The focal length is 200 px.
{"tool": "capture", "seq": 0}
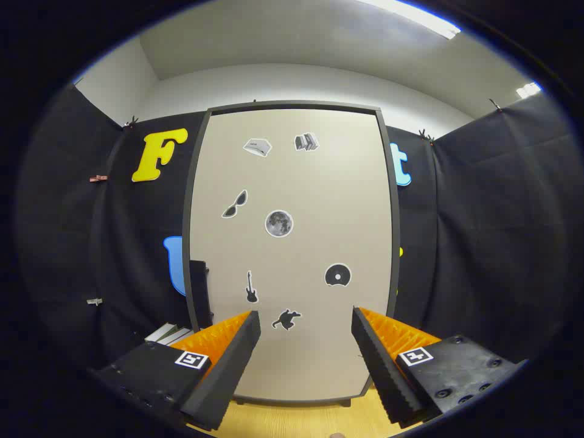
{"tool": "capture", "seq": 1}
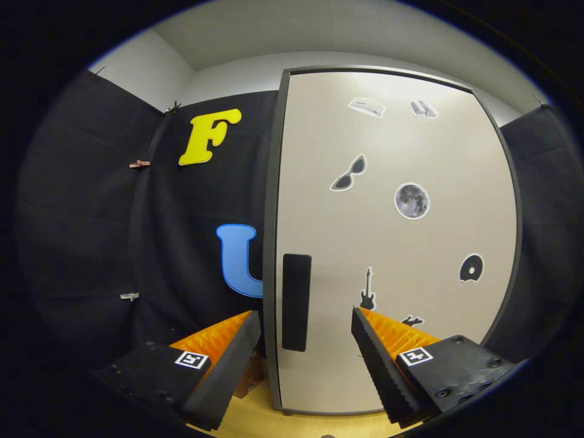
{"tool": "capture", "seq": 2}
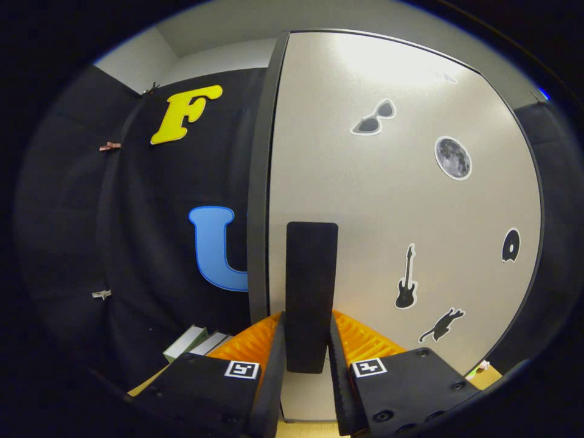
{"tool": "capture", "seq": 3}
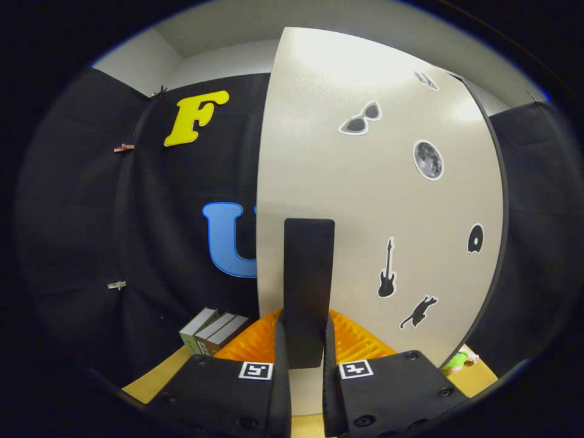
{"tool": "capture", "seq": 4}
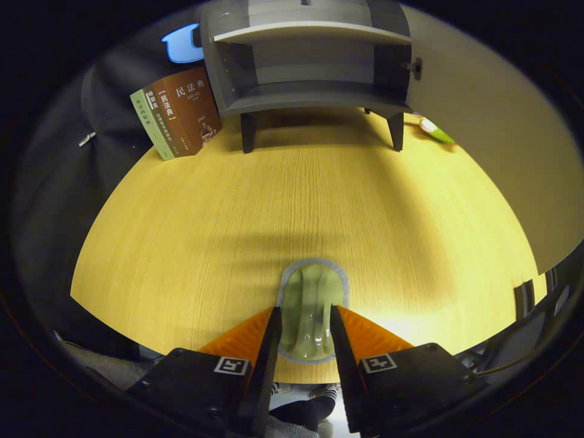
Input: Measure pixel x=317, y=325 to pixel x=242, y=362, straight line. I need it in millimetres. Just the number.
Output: 90
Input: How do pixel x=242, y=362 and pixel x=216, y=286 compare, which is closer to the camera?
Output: pixel x=242, y=362
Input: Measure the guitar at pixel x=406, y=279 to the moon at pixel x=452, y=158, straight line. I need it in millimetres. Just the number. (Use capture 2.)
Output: 115
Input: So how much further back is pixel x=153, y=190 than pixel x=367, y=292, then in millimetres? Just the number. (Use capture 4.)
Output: 149
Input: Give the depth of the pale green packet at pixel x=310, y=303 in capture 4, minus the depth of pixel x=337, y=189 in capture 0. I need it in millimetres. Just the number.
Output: -133
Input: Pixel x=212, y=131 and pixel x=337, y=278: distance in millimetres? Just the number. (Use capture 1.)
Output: 892
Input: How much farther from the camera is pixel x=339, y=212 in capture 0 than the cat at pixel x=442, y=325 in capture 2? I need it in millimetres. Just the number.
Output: 172
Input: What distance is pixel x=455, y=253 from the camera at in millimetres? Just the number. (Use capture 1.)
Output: 158
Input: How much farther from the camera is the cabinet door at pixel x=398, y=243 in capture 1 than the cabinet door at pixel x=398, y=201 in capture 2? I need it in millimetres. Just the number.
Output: 60
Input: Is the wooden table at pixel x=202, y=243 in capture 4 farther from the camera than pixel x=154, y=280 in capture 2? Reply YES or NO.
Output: NO
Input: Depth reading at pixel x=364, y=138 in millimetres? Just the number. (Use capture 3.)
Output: 135
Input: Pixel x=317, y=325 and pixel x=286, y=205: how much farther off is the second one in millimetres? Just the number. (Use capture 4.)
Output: 127
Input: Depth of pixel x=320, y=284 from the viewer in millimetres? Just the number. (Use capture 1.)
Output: 196
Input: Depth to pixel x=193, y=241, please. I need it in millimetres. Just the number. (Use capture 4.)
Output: 245
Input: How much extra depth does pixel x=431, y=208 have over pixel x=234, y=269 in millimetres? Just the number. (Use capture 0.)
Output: 615
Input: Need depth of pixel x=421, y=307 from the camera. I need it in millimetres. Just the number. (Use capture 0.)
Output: 765
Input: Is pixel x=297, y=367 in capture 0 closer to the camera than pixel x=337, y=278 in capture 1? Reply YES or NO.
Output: NO
